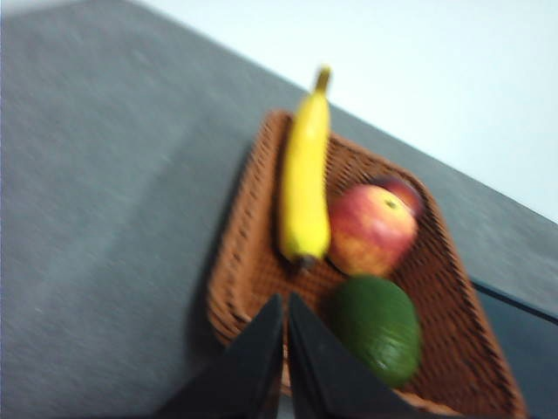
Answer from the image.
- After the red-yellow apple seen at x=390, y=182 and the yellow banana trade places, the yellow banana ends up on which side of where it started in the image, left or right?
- Right.
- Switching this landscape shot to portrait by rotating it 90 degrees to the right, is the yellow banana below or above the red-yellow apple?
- Above.
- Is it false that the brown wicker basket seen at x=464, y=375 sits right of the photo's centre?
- No.
